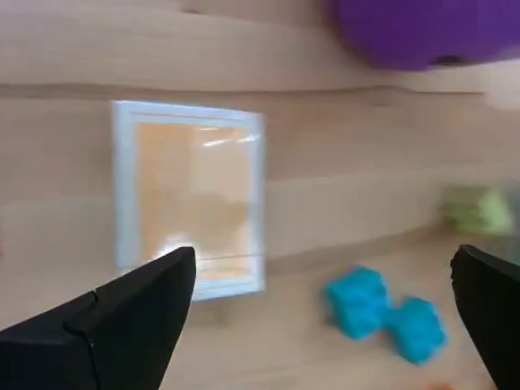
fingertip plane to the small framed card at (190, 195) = 0.06 metres
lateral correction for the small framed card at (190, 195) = left
